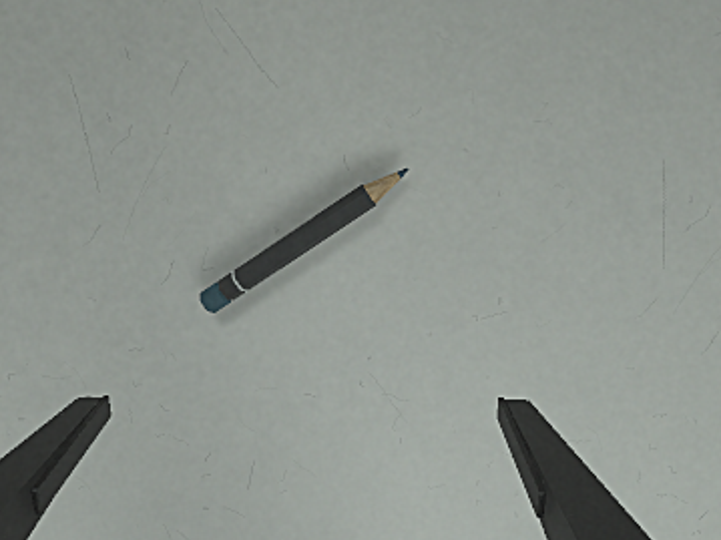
i need the depth for the point at x=181, y=153
[centimetres] 21.7 cm
i need the depth for the point at x=372, y=197
[centimetres] 21.4 cm
What's the as-the-crow-flies distance from the point at x=372, y=197 to the pencil located at x=298, y=241 in centimetres? 3.2 cm
What depth would a depth sensor at the camera report for the pencil located at x=298, y=241 in centimetres? 21.9 cm
how far away is the point at x=446, y=350 from the camera in this shot
[centimetres] 24.3 cm
Estimate how far from the lens the point at x=121, y=436 is. [centimetres] 25.3 cm
